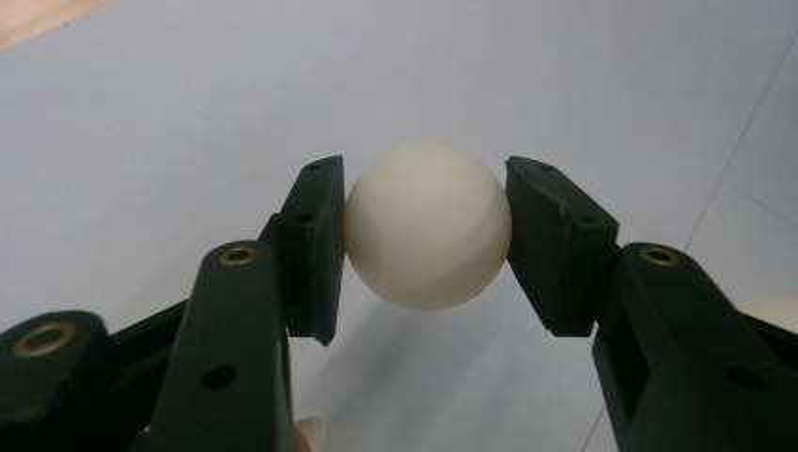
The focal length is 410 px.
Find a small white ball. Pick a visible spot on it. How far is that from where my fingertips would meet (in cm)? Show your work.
Where the fingertips would meet: pixel (416, 208), depth ≈ 10.8 cm
Small white ball: pixel (428, 225), depth ≈ 9.3 cm
Forward = object depth − fingertip depth = 9.3 − 10.8 = -1.5 cm
Right of the fingertips ≈ 0.2 cm
Down from the fingertips ≈ 0.4 cm
Distance = √(forward² + right² + down²) = √((-1.5)² + 0.2² + 0.4²) = 1.6 cm
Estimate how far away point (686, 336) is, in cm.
5.9
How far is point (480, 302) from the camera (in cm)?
15.7
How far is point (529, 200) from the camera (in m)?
0.098
